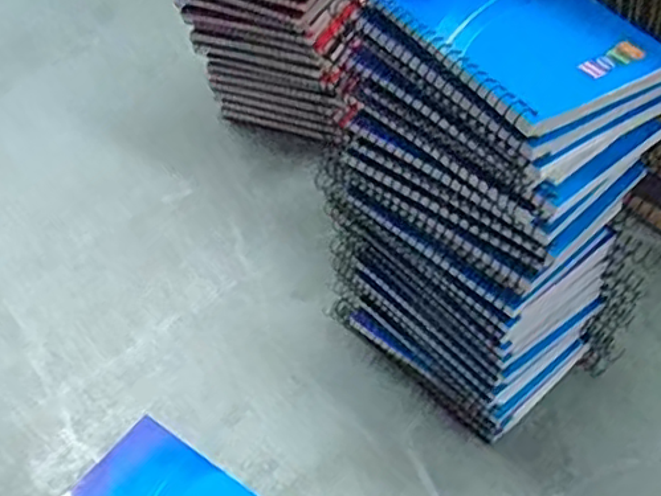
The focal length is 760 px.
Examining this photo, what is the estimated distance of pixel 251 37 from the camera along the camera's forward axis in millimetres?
641

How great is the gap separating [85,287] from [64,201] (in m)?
0.114

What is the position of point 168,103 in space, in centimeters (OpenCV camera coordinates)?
(-15.8, -14.3, 76.1)

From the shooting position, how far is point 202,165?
27.20 inches

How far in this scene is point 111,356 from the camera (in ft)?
1.876

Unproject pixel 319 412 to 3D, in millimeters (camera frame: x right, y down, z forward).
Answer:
(-6, 109, 513)

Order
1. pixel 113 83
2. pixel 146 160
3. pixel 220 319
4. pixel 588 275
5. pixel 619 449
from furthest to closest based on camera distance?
pixel 113 83
pixel 146 160
pixel 220 319
pixel 619 449
pixel 588 275

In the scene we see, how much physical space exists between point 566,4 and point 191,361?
1.184 ft

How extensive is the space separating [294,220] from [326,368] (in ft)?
0.490

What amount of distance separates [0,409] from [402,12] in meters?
0.401

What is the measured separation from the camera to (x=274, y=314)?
1.866 feet

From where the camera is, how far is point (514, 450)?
1.555ft

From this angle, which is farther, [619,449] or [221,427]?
[221,427]

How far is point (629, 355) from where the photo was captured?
0.505 meters

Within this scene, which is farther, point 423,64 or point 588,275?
point 588,275

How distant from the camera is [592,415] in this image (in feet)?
1.587

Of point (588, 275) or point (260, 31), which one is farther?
point (260, 31)

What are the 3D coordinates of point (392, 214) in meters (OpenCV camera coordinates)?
(0.035, -0.019, 0.423)

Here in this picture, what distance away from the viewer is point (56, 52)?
0.846 meters

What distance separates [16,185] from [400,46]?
1.619 feet

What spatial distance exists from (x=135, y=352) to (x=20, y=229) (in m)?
0.185

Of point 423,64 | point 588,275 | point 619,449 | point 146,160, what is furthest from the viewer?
point 146,160

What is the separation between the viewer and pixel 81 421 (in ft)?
1.777
